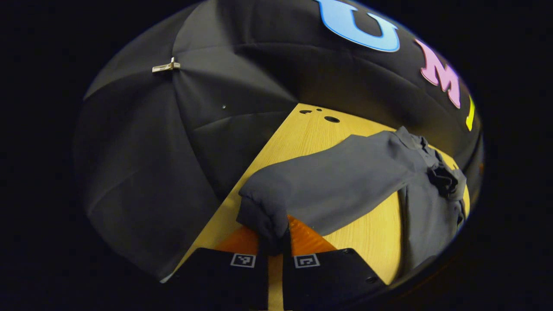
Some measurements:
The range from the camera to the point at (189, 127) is forty-three centimetres.
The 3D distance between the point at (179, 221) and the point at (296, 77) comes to seventy-one centimetres.
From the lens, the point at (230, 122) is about fifty centimetres away.
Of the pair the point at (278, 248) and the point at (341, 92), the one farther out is the point at (341, 92).
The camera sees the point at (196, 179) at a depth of forty-three centimetres.
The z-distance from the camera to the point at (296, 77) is forty-two centimetres.
